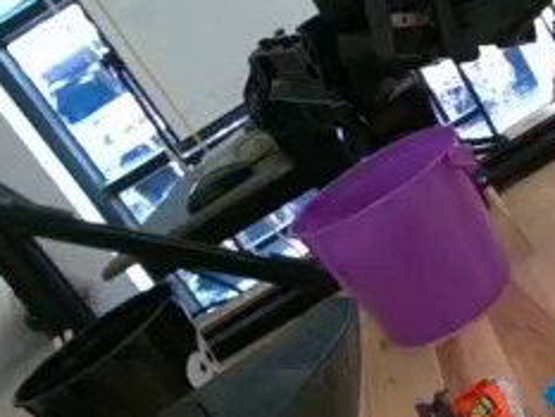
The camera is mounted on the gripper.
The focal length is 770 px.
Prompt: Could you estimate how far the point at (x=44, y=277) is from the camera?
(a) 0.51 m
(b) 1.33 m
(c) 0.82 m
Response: (c) 0.82 m

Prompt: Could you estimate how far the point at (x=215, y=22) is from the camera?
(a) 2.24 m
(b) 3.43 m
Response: (b) 3.43 m

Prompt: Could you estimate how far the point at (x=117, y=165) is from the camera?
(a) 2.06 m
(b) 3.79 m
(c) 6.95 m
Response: (b) 3.79 m

